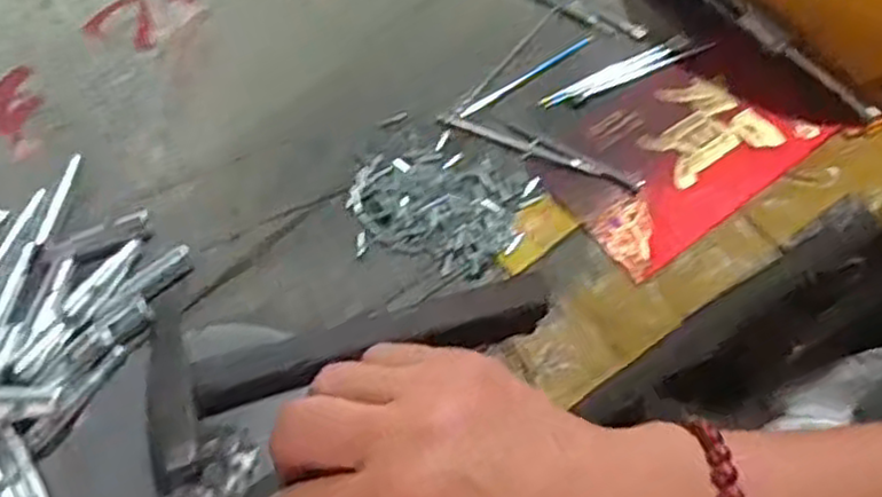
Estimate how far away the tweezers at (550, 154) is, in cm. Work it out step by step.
Edge pixels: (439, 115), (642, 186)
True size across the line of sight ≈ 11.0 cm
Size in the image = √((642 - 439)² + (186 - 115)²) = 215 px
Focal length ≈ 800 px
Distance from the camera = focal length · true size / size in the image = 800 · 11.0 / 215 = 40.9 cm
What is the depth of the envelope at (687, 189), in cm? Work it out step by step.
Edge pixels: (635, 281), (834, 128)
True size across the line of sight ≈ 12.9 cm
Size in the image = √((834 - 635)² + (281 - 128)²) = 251 px
Distance from the camera = focal length · true size / size in the image = 800 · 12.9 / 251 = 41.1 cm
